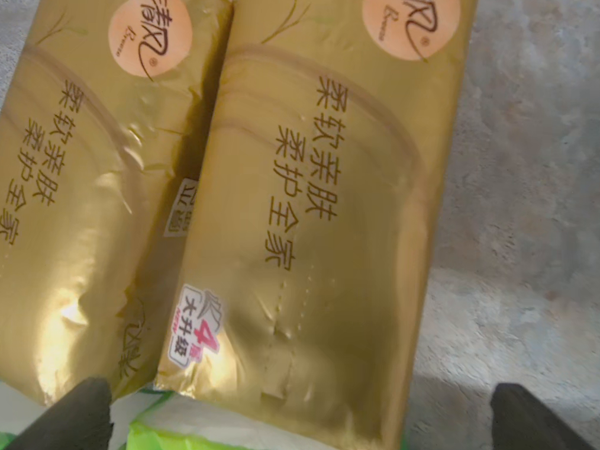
[request] depth of the gold foil-wrapped soft tissue pack at (x=305, y=264)
Answer in inches.
[reply] 4.9 in.
[request] Relative to the gripper's current aim, how far over and up or down is the gold foil-wrapped soft tissue pack at (x=305, y=264) (inches)?
[reply] 0.1 in to the right, 0.3 in up.
